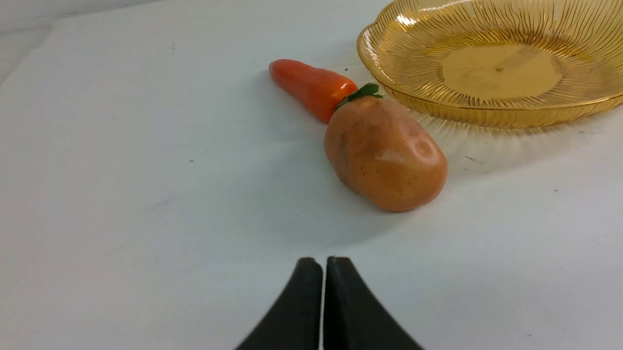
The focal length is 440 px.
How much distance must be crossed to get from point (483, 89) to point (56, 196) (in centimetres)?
35.9

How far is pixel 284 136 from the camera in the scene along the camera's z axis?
37.1cm

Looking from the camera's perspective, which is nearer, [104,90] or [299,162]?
[299,162]

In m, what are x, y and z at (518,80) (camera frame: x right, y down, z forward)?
(0.175, -0.085, 0.378)

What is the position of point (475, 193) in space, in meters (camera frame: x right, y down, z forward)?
(0.108, 0.009, 0.293)

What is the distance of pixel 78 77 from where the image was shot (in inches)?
19.80

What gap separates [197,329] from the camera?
0.803 feet

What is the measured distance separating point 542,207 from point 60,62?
0.55 metres

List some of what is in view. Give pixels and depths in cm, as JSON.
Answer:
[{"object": "potato", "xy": [384, 152], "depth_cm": 25.3}]

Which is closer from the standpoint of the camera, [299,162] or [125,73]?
[299,162]

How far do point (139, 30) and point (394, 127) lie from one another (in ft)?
1.54

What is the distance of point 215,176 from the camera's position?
1.127 ft

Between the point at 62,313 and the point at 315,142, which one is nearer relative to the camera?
the point at 62,313

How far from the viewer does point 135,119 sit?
421mm

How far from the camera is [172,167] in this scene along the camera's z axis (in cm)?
35.9

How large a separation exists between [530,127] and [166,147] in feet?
0.96

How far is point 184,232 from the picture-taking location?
303 millimetres

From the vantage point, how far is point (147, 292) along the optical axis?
26.8 cm
